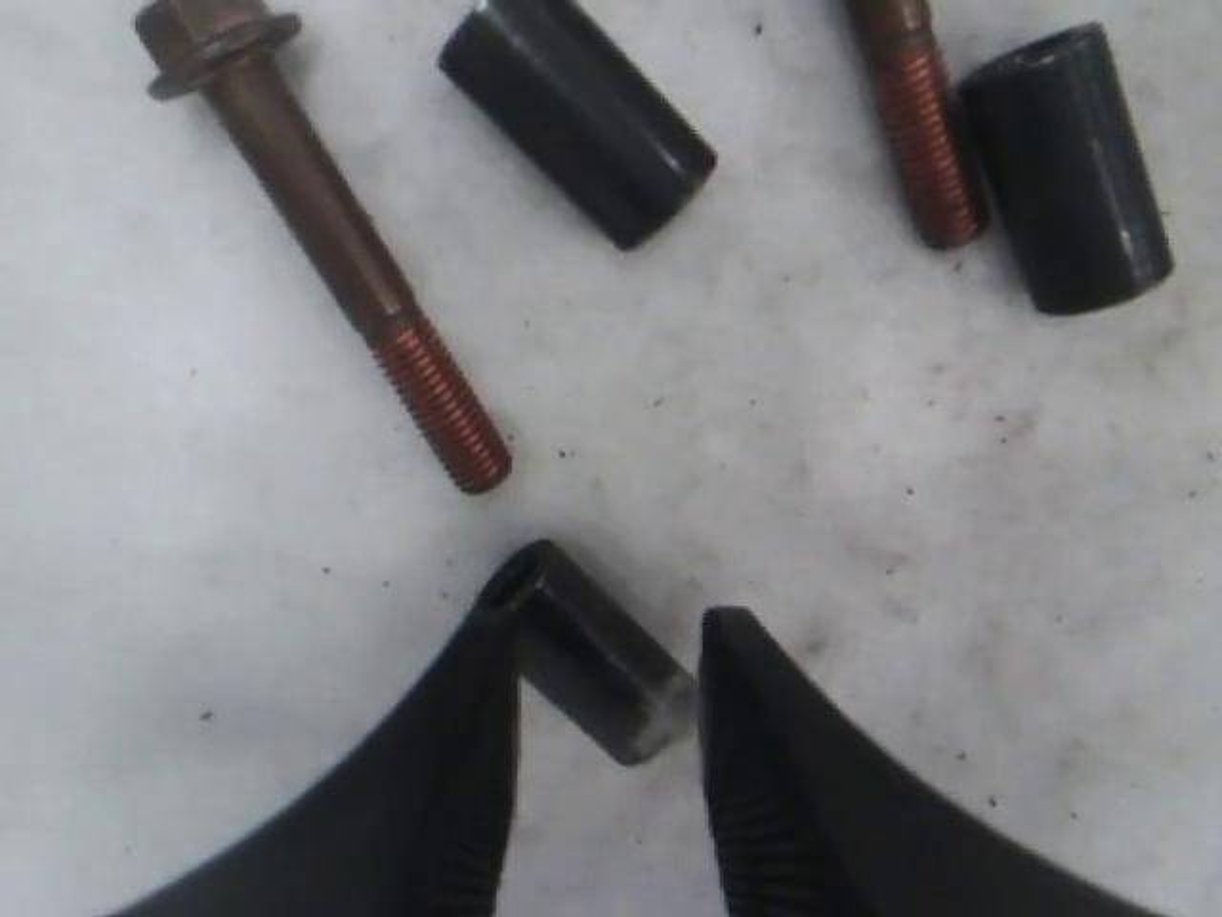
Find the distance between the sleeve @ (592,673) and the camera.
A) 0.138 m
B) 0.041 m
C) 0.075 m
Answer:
A
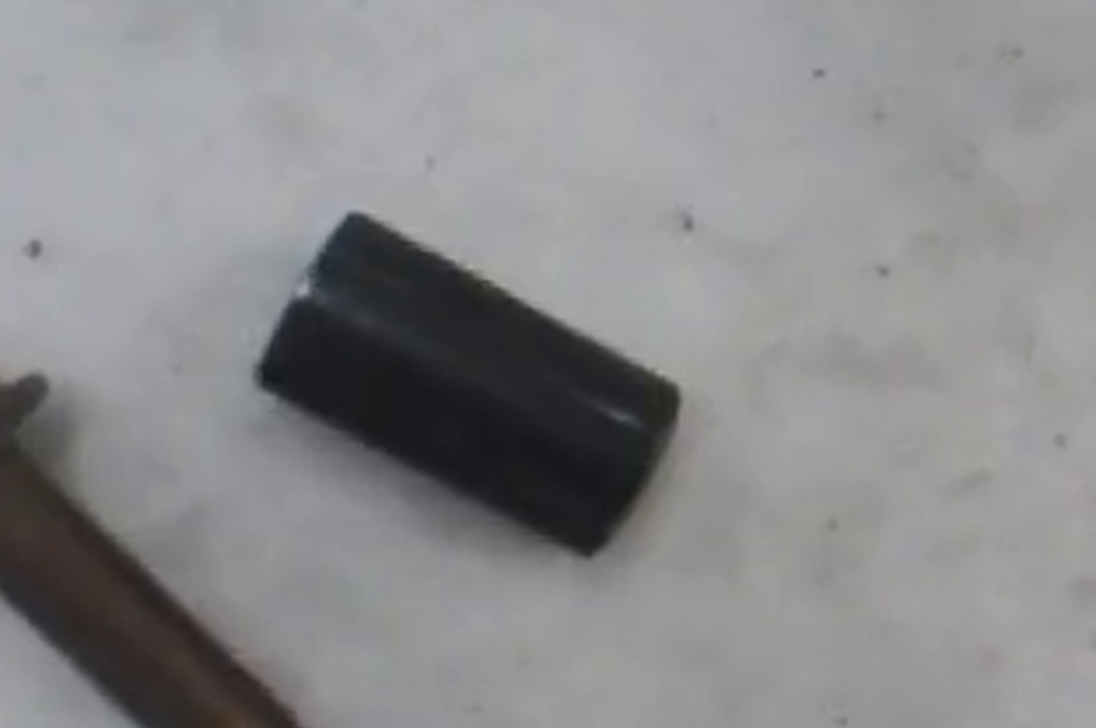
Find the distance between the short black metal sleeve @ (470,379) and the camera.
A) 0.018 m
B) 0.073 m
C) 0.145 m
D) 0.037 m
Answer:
C
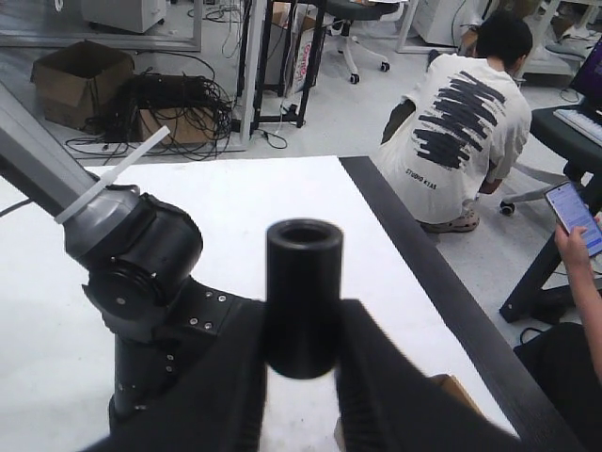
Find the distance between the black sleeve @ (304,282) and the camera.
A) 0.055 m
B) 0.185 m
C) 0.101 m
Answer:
C
